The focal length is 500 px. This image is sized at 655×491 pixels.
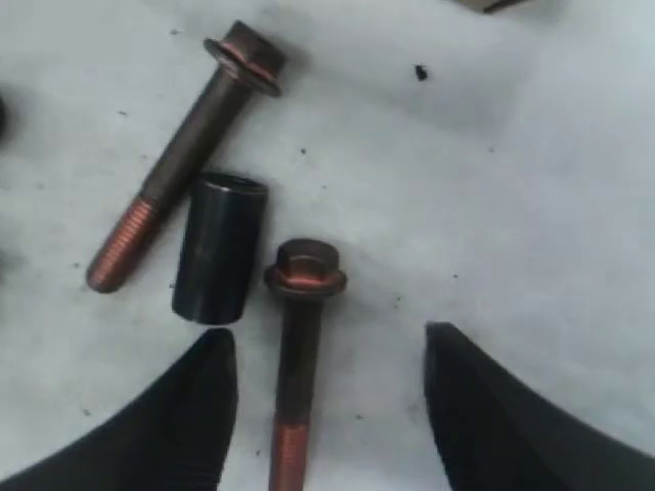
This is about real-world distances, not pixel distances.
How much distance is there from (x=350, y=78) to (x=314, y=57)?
1.0cm

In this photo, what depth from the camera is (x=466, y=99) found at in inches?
5.11

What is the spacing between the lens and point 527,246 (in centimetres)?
13.7

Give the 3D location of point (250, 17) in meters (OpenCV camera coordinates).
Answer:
(-0.019, -0.051, 0.126)

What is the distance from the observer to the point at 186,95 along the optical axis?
0.128 metres

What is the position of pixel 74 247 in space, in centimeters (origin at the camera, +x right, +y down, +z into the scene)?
(-6.7, 0.6, 13.4)

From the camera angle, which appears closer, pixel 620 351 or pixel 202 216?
pixel 202 216

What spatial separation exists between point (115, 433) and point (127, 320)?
68 mm

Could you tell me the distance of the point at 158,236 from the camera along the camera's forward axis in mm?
134

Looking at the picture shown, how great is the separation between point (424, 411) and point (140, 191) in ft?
0.324

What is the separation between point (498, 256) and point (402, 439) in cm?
6.0

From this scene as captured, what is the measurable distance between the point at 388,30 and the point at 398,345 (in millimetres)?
84

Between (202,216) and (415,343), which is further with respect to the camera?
(415,343)

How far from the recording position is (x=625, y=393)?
0.145 meters

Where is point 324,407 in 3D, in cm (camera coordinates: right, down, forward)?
(-0.1, 5.3, 14.4)

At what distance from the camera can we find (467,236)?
13.6cm

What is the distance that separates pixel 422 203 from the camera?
0.134m

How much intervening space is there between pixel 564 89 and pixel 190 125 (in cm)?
9.4

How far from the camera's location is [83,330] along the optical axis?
0.139 m

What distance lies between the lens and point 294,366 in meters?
0.131

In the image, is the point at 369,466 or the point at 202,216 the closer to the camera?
the point at 202,216
